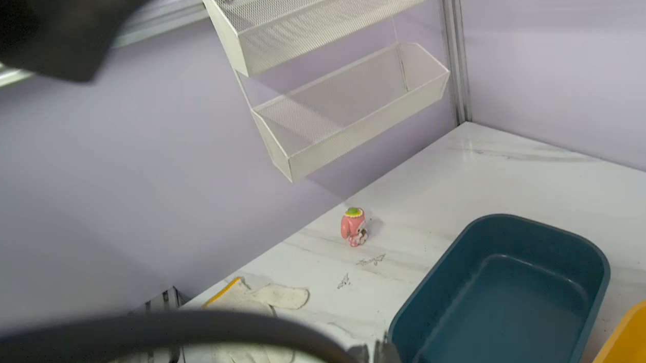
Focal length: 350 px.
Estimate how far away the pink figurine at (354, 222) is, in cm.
57.4
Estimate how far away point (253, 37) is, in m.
0.424
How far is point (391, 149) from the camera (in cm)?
79.1
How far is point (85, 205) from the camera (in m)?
0.518
